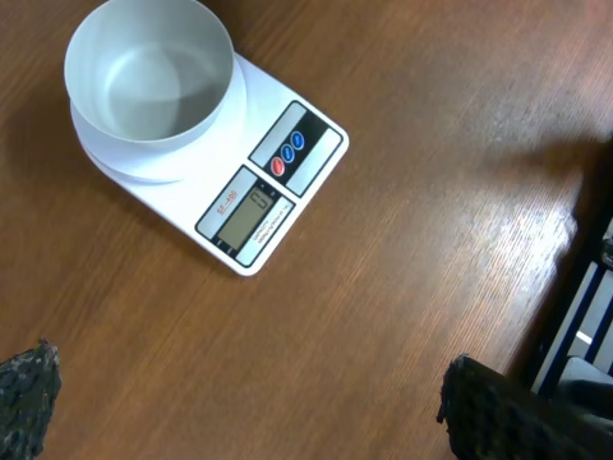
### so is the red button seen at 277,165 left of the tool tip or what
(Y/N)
N

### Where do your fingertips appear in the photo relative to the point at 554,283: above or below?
below

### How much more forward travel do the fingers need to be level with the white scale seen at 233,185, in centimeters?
~25 cm

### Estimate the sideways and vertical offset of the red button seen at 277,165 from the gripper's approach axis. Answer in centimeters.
right 2 cm, then down 3 cm

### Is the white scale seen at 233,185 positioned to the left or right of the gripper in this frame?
left

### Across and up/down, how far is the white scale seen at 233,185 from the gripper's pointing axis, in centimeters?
left 2 cm, then down 4 cm

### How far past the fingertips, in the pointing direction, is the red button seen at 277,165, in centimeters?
~27 cm

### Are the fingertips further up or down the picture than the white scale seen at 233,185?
down

